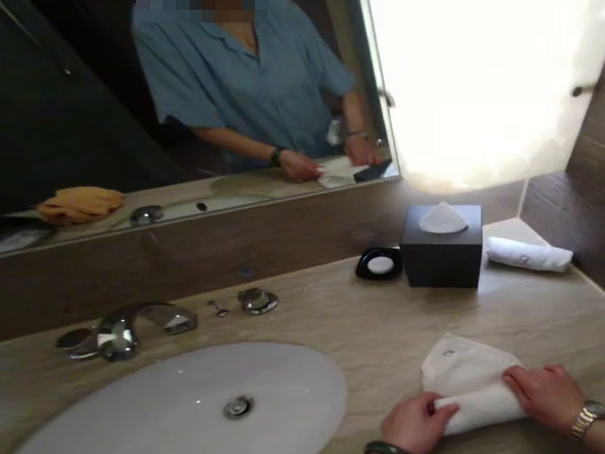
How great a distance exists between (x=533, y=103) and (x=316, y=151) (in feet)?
2.948

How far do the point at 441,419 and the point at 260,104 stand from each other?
106.7 cm

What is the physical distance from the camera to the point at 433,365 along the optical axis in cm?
43.1

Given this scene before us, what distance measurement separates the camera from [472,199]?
709mm

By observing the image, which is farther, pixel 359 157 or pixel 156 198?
pixel 156 198

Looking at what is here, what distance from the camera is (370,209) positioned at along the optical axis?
652mm

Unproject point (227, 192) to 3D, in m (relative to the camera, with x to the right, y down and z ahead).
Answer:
(-0.186, -0.116, 1.141)

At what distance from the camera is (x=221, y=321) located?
2.267ft

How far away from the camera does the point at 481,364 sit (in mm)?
383

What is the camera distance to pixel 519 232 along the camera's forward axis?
661 millimetres

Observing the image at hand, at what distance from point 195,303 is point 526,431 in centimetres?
64.4

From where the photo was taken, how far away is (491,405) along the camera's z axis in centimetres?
34.0

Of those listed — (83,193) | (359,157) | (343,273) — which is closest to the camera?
(343,273)

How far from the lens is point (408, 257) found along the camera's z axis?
21.65 inches

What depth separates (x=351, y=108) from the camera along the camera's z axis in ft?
3.651

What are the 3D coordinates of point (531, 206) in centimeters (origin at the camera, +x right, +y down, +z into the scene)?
(45.9, -7.5, 62.9)

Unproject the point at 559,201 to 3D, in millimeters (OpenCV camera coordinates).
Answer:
(446, -79, 530)

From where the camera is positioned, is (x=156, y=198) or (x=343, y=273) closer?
(x=343, y=273)

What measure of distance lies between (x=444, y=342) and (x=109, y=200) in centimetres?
104.7

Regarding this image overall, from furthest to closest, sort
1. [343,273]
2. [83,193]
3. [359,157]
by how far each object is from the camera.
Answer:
[83,193]
[359,157]
[343,273]

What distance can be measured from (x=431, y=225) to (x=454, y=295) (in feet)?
0.604

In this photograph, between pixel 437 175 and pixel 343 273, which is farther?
pixel 343 273

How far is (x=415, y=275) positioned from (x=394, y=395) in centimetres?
26.8
